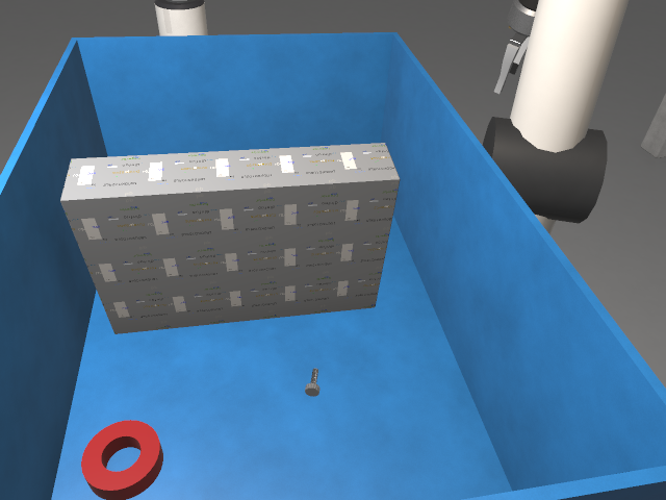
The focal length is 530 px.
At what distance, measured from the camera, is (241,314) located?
1.929ft

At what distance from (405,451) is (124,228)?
1.057ft

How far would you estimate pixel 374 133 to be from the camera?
0.785 metres

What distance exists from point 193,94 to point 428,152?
32.0cm

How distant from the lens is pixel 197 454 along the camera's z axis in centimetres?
47.7

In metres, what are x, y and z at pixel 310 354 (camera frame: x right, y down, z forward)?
(-0.024, 0.111, 0.567)

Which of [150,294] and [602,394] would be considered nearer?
[602,394]

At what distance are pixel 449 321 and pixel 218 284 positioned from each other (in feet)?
0.819

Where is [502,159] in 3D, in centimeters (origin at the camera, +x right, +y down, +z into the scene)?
(15.7, -8.3, 49.6)

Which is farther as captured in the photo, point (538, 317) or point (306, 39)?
point (306, 39)

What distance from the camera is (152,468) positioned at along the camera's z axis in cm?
44.7

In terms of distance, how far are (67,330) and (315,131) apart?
422 mm

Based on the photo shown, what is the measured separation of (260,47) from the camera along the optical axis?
0.674 meters

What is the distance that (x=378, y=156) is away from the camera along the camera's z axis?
50.5 centimetres

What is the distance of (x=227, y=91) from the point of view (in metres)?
0.704

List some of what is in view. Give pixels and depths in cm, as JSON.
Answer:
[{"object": "box", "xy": [232, 232], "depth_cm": 49.6}]

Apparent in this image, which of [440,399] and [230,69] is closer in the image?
[440,399]

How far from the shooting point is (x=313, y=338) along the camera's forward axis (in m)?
0.584
